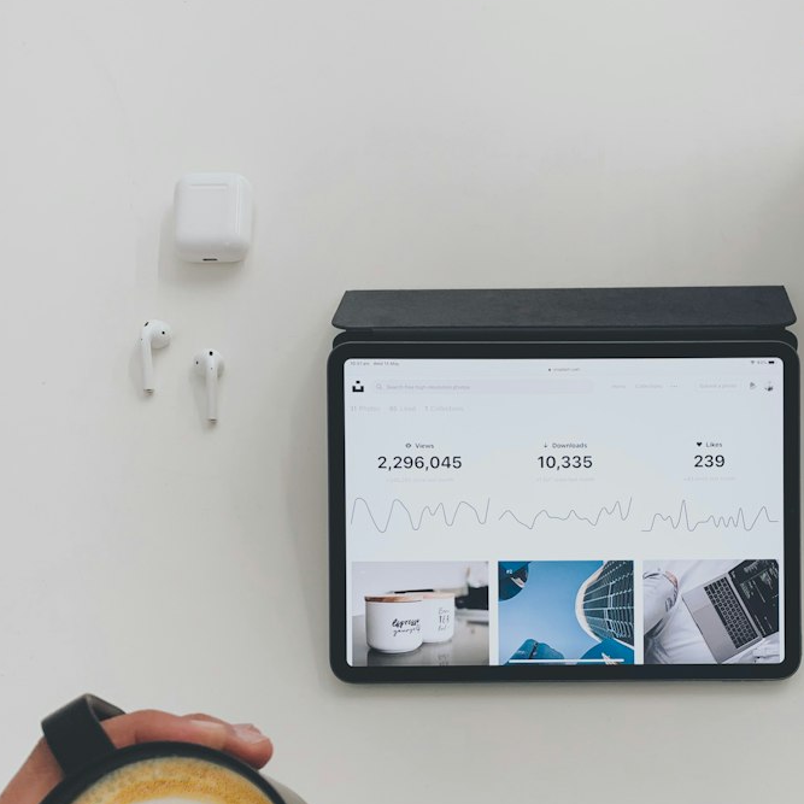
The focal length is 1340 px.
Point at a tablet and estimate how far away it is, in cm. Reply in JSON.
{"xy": [563, 510], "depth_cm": 70.9}
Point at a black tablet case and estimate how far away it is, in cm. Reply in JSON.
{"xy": [567, 311], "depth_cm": 72.1}
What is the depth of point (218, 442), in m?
0.74
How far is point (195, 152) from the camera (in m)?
0.75
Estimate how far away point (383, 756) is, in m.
0.72
